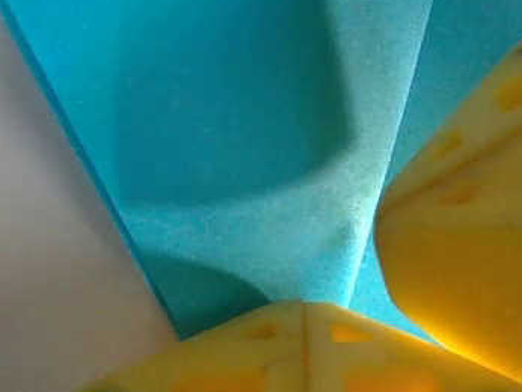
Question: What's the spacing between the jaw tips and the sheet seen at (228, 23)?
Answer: about 1.9 in

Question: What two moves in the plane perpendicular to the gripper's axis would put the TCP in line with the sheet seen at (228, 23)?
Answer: left by 0.4 in, up by 1.8 in

